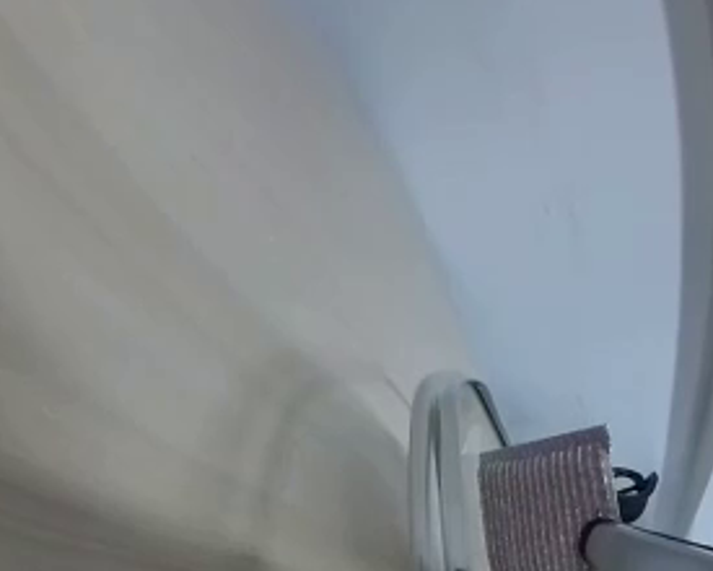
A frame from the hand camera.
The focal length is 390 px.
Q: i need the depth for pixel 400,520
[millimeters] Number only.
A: 204
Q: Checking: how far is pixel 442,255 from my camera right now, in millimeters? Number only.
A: 889
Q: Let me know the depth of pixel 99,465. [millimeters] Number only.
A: 88
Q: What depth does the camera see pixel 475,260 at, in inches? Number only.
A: 35
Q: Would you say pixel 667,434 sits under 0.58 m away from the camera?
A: No.
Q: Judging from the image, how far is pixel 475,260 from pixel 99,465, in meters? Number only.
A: 0.87
